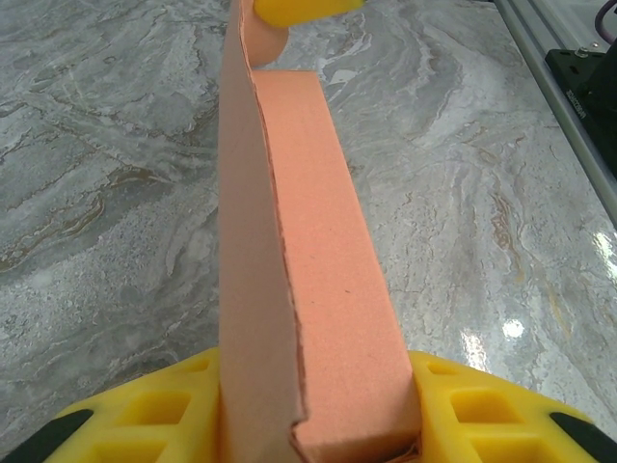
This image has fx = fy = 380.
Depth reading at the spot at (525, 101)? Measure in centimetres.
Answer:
37 centimetres.
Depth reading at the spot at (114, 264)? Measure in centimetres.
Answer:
23 centimetres.
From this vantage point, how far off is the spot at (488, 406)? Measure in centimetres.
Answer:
7 centimetres.
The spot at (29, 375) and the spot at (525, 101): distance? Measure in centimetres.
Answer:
44 centimetres.
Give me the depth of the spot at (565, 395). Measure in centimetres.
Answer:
19 centimetres.
